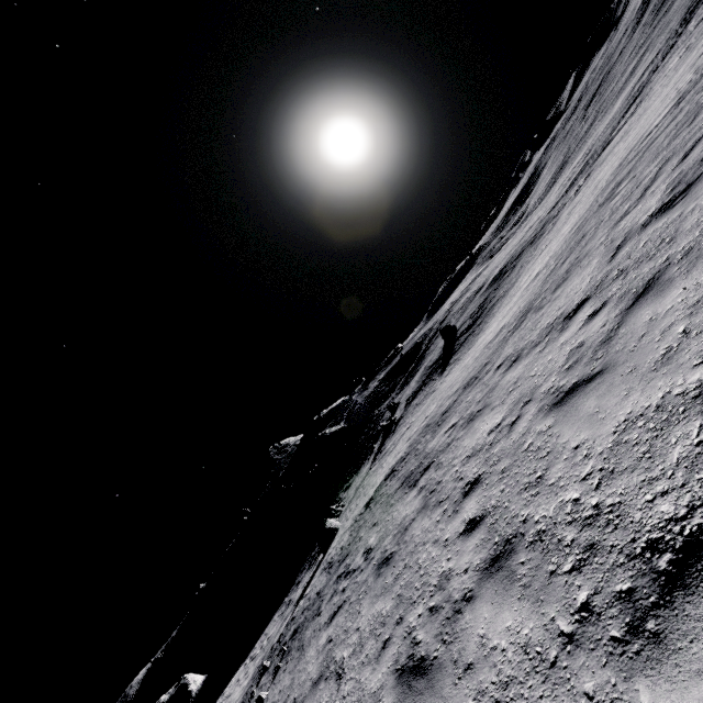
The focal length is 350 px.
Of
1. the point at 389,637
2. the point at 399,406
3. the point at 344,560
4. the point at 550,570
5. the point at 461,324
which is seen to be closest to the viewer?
the point at 550,570

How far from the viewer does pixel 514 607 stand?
3.34 m

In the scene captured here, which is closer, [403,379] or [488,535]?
[488,535]

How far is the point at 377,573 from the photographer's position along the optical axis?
26.5 feet

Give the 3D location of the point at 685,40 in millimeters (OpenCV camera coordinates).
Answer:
(17128, -15947, 18000)

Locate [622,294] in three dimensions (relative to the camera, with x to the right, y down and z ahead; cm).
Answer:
(425, -89, 552)

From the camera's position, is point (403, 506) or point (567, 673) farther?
point (403, 506)

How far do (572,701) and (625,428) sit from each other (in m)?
2.32

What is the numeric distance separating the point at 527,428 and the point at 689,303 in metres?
2.62

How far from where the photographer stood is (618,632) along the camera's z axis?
2316 millimetres

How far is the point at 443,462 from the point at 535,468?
4483 mm

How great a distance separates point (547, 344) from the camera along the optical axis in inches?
289

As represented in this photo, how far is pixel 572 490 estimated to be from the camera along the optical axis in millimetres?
3643

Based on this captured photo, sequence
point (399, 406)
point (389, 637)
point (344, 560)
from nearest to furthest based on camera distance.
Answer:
point (389, 637), point (344, 560), point (399, 406)

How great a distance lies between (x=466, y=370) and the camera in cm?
1549

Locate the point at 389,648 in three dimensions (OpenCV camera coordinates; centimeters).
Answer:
(56, 438, 518)

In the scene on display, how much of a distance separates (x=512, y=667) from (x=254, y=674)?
2165 cm

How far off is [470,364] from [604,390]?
38.1ft

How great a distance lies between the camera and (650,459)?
2975 mm

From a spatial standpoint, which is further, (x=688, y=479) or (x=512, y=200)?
(x=512, y=200)

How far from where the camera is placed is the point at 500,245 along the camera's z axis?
5128cm

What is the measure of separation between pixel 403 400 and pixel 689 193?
3050 centimetres

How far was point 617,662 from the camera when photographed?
7.23 feet
